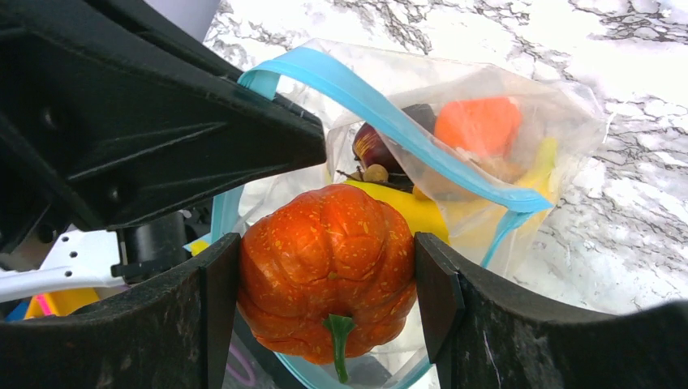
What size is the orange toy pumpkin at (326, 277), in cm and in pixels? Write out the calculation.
Actual span ≈ 6.8 cm
Edge pixels: (326, 186), (326, 364)
Span in the image = 364 - 186 = 178 px
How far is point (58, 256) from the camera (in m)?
0.33
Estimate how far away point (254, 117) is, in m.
0.11
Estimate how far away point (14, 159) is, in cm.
9.1
